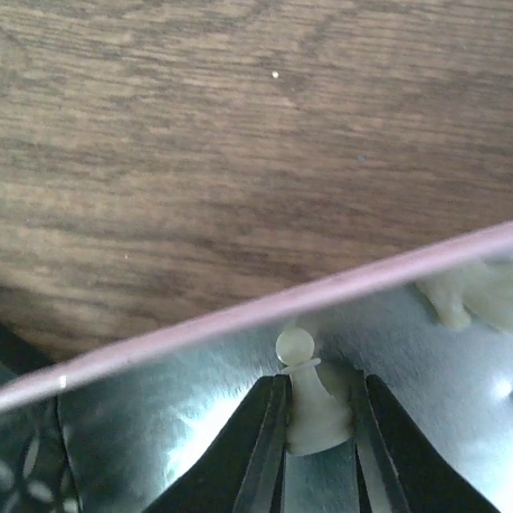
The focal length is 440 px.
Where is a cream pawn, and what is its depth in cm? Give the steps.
Position in the image: (313, 415)
Endpoints: (307, 332), (322, 450)
Size in pixels = √((322 − 307)² + (450 − 332)²) = 119 px
Physical size ≈ 2.4 cm
Depth = focal length × physical size / size in pixels = 440 × 2.4 / 119 = 8.9 cm
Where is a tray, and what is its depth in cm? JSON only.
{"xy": [401, 276], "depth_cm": 10.2}
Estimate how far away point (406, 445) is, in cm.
6.1
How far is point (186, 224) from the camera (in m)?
0.109
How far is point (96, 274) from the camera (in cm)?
10.9
